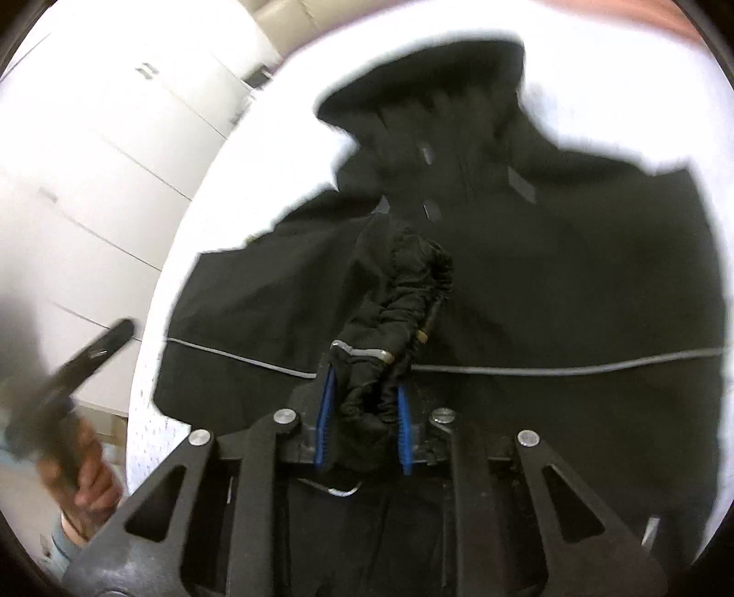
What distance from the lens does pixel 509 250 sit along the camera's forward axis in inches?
6.50

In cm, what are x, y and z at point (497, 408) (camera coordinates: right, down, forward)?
(7.9, 6.9, 14.6)

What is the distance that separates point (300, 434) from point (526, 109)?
0.348m

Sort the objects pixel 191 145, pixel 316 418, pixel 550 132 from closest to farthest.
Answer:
pixel 316 418
pixel 550 132
pixel 191 145

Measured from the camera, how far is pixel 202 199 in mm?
530

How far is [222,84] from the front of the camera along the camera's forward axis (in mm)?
1169

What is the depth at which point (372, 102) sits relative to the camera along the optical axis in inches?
11.43

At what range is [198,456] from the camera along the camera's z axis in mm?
55

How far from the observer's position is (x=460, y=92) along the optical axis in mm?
260

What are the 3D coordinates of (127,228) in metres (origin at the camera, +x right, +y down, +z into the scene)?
(-1.071, -0.290, 0.900)

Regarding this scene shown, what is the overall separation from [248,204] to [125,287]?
1.044 metres

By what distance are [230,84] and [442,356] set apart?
189.3 cm

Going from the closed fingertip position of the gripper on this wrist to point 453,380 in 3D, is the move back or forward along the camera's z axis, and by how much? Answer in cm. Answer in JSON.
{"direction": "forward", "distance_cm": 3.6}

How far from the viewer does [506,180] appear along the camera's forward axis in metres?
0.198

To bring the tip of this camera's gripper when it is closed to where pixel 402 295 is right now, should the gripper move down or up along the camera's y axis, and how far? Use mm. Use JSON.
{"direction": "up", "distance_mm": 35}

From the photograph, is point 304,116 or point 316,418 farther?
point 304,116

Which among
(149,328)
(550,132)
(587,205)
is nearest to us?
(587,205)

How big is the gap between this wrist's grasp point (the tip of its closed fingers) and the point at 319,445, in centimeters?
6.2

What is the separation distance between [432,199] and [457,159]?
51 mm

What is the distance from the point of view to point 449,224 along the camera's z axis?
194 millimetres

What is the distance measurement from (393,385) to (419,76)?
12.95 inches

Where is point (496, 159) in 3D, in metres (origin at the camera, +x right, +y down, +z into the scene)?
(0.115, -0.117, 0.208)

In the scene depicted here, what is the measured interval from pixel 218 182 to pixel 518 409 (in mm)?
640

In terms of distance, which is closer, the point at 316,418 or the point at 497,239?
the point at 316,418

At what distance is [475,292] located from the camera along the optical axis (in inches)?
6.70

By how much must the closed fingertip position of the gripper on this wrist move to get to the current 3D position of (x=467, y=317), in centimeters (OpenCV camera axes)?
(6.4, -2.1, 4.2)

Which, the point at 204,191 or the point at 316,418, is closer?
the point at 316,418
